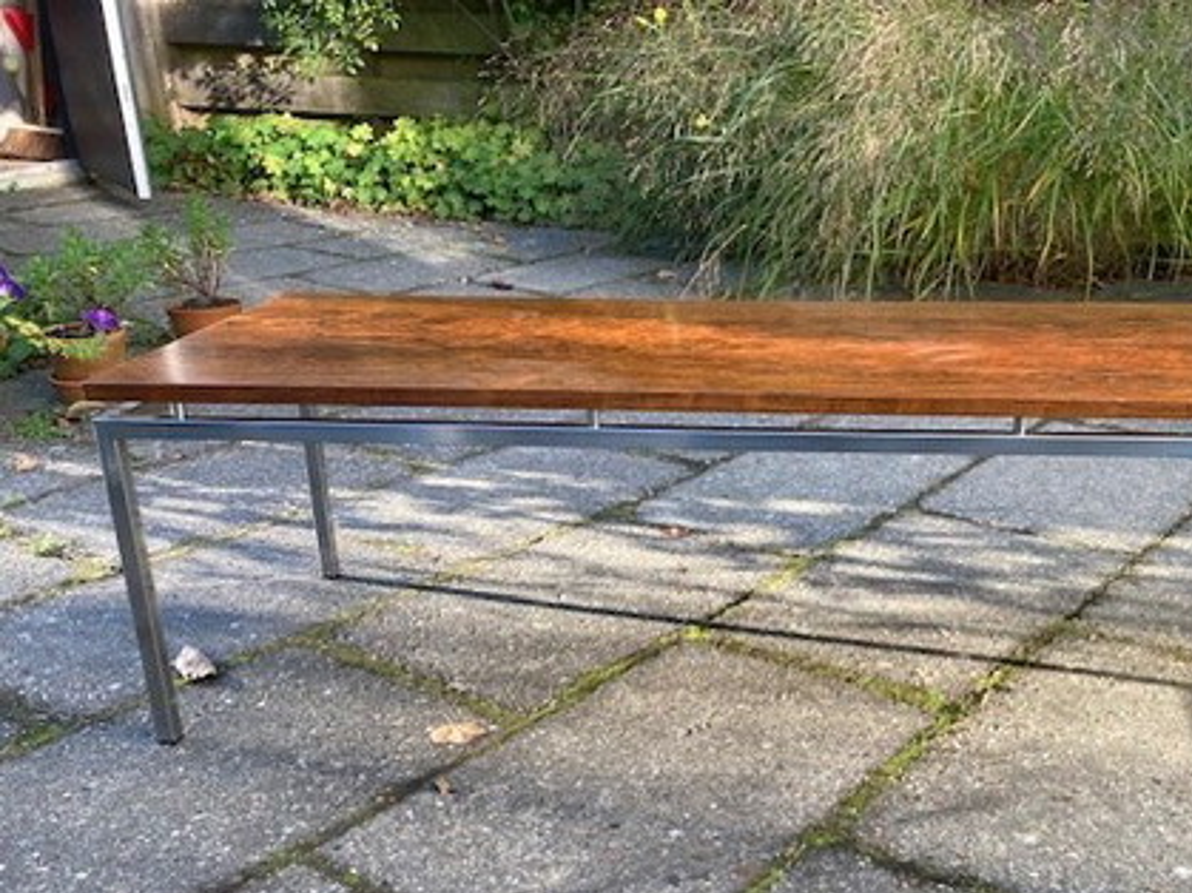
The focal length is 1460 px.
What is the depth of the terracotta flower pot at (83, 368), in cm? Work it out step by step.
Edge pixels: (125, 329), (59, 401)
True span ≈ 25.8 cm
Span in pixels = √((125 - 59)² + (401 - 329)²) = 98 px
Depth = focal length × true span / span in pixels = 1460 × 25.8 / 98 = 384.4 cm
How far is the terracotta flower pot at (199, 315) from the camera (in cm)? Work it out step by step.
Edge pixels: (169, 327), (240, 300)
True span ≈ 21.7 cm
Span in pixels = √((240 - 169)² + (327 - 300)²) = 76 px
Depth = focal length × true span / span in pixels = 1460 × 21.7 / 76 = 416.9 cm
